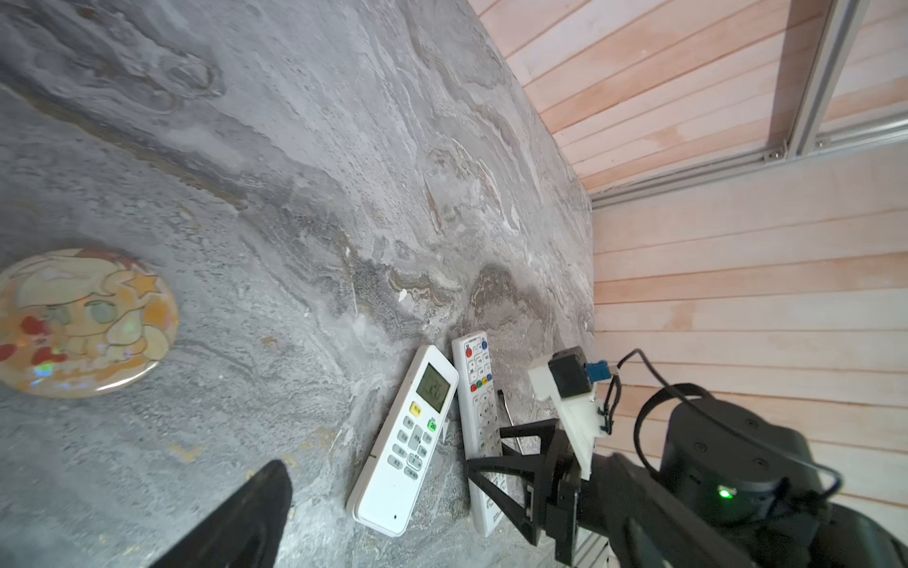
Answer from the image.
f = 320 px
Down or up — which way should the gripper shift in the frame to approach the white remote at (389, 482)?
1. up 2. down
2
Work out the camera-relative left/right, up/down and forward/back move that takes the white remote at (389, 482) to the spot where the display at (433, 387) is.
1. right: 1.2 in; down: 2.0 in; forward: 1.8 in 2. left: 1.2 in; up: 2.0 in; forward: 1.8 in 3. left: 1.2 in; down: 2.0 in; forward: 1.8 in 4. right: 1.2 in; up: 2.0 in; forward: 1.8 in
4
